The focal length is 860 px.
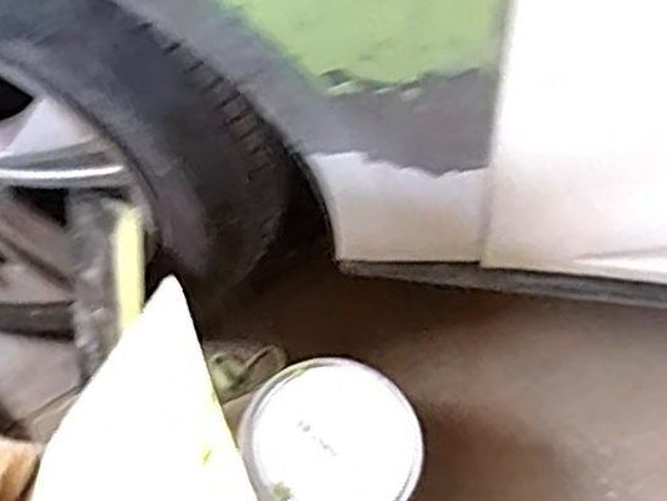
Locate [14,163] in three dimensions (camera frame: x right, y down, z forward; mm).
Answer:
(-258, -70, 674)

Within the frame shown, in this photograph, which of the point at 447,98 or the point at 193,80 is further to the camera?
the point at 193,80

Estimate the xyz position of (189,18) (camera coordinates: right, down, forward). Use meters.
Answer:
(-0.078, -0.126, 0.457)

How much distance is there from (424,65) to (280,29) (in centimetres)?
8.9

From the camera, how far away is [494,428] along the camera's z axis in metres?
0.958

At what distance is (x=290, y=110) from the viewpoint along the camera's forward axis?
1.734ft

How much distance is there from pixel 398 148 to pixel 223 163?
155 millimetres

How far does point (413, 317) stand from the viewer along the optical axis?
0.985 metres

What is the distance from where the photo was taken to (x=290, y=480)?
76.6 centimetres

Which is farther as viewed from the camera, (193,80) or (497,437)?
(497,437)

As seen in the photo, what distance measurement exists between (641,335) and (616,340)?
26 millimetres

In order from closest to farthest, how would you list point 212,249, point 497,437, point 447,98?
point 447,98, point 212,249, point 497,437

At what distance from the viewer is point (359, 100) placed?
52.2 cm

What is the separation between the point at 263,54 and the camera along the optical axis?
0.481 meters

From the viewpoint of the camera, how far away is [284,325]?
99.0 centimetres

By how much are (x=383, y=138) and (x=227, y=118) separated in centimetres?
12.5

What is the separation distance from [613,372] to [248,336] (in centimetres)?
39.3

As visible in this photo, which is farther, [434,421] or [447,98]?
[434,421]

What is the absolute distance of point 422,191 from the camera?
2.061 ft

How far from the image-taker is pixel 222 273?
0.783 m

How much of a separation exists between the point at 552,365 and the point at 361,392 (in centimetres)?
27.4

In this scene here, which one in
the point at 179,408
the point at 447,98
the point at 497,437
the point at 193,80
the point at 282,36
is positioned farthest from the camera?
the point at 497,437

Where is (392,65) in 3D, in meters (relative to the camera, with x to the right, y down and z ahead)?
(0.033, -0.105, 0.493)
